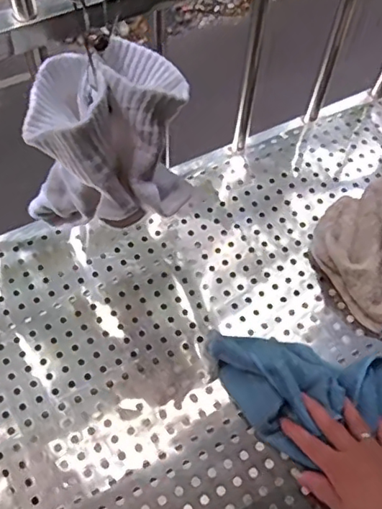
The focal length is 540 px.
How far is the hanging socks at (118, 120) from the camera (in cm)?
34.7
